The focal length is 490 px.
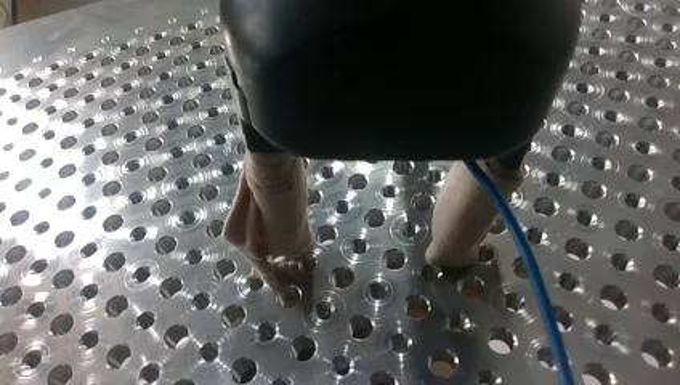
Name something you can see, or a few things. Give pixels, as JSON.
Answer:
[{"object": "cable", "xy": [526, 252]}]

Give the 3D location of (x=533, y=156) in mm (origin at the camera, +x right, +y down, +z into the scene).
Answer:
(76, -21, 197)

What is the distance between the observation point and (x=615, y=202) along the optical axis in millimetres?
180

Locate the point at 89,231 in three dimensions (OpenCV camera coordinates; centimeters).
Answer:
(-10.5, 1.0, 20.1)

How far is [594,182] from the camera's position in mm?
187

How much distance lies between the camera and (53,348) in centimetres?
17.0

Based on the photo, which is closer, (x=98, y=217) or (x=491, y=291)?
(x=491, y=291)

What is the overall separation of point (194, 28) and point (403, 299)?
0.21 meters

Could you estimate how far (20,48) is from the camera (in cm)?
29.3

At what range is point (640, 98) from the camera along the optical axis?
210 mm

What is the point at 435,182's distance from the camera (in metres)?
0.20

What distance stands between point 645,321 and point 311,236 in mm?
114

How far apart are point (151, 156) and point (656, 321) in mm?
207

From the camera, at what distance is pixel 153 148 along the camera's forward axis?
8.99 inches

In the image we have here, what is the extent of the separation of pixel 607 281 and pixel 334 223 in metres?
0.10

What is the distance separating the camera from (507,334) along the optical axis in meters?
0.15

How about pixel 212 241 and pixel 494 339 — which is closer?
pixel 494 339

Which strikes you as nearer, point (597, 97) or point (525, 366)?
point (525, 366)
